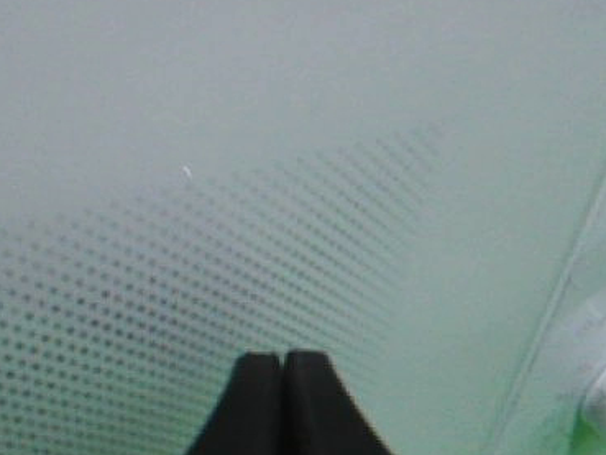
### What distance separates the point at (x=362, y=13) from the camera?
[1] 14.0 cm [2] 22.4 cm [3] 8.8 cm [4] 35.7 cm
[1]

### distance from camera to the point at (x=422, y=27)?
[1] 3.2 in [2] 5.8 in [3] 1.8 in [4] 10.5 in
[2]

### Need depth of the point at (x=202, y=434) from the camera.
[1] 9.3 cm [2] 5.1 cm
[1]

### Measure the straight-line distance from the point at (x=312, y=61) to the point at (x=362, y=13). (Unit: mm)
12 mm

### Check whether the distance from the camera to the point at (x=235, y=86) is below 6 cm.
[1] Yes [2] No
[2]

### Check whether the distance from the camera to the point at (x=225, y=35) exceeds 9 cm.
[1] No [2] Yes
[2]

